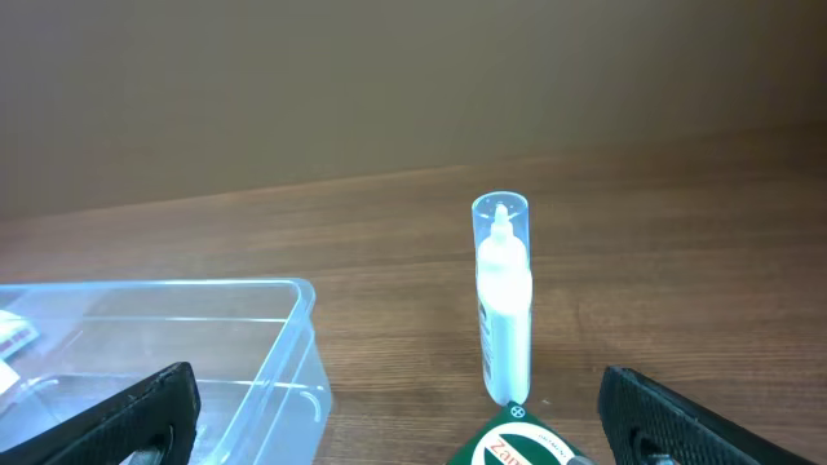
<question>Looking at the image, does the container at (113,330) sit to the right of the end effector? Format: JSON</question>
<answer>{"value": false}</answer>
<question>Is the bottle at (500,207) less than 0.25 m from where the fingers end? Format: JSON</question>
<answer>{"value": true}</answer>
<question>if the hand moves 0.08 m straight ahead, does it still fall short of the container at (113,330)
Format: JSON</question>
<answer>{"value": true}</answer>
